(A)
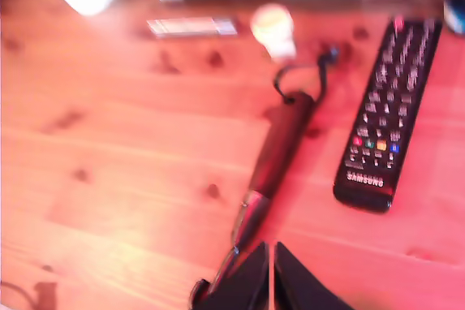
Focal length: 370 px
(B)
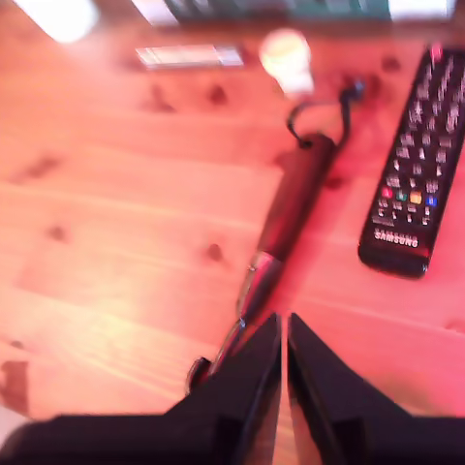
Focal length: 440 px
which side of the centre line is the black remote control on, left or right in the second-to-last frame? right
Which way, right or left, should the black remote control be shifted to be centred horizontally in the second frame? left
